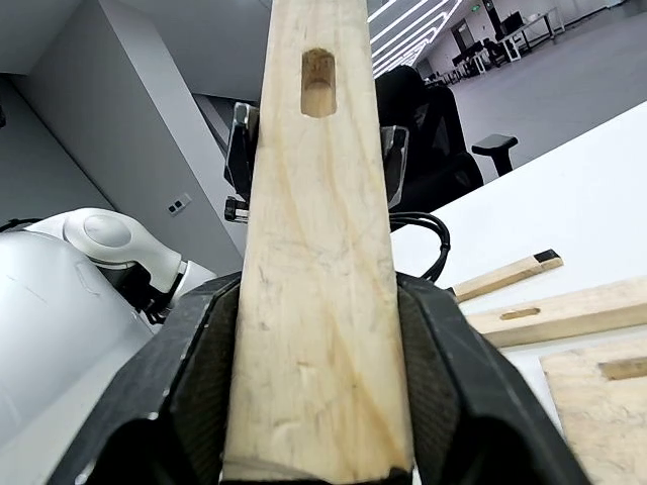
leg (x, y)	x=320, y=254
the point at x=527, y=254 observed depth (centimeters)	39
